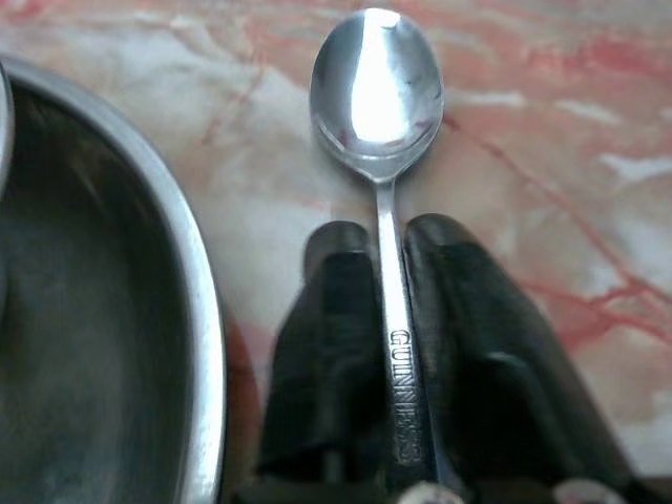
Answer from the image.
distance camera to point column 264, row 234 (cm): 11.7
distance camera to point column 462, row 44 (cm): 17.4
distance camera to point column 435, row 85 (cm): 12.6
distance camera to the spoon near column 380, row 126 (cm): 12.7
